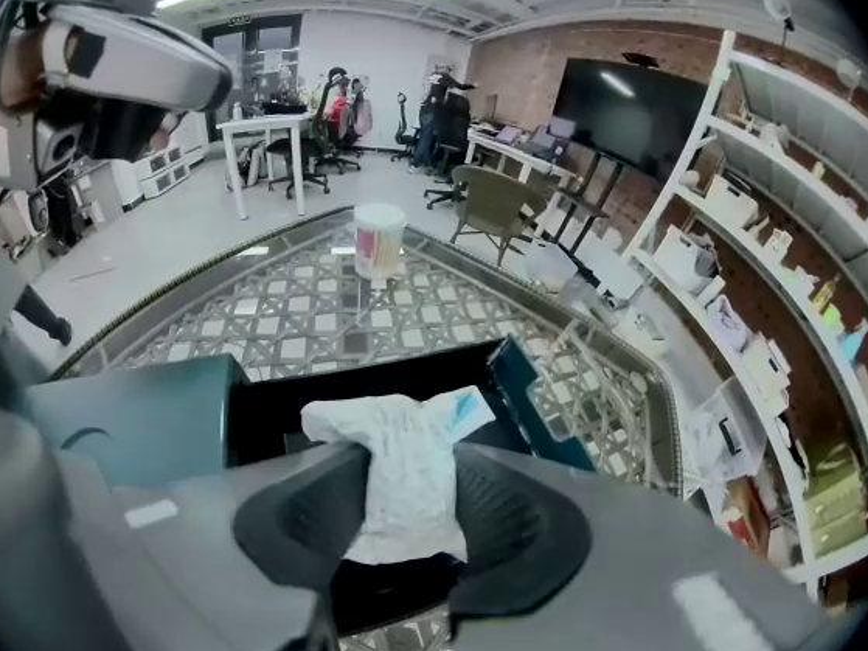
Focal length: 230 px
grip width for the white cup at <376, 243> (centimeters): 5.0
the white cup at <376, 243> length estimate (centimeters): 8.7
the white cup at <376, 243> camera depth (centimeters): 23.2
